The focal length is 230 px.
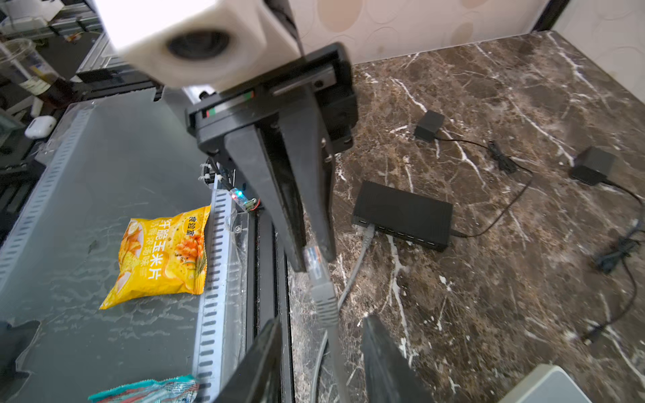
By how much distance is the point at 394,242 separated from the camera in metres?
0.35

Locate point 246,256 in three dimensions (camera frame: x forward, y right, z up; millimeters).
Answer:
(351, -118, -82)

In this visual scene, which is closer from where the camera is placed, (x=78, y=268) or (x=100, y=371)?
(x=100, y=371)

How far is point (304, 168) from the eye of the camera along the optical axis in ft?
0.39

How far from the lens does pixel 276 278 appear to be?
1.118 ft

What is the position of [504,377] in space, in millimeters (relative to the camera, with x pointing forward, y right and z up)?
(261, 210, -193)

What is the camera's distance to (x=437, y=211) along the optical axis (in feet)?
1.11

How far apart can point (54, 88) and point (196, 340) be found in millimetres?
702

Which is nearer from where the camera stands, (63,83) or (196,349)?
(196,349)

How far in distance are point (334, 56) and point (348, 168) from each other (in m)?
0.30

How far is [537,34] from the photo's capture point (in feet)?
1.85

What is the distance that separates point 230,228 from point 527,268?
443 millimetres

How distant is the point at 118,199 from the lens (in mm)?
424

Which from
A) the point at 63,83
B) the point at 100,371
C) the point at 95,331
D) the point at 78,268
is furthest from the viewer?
the point at 63,83

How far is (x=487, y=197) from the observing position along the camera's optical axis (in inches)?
14.54

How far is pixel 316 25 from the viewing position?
0.54 m

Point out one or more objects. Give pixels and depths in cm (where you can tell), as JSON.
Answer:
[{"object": "grey cable", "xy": [333, 344]}, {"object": "black switch", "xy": [402, 213], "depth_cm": 34.1}, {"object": "grey boot", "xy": [324, 299], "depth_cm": 12.4}]

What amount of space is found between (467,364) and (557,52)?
26.70 inches
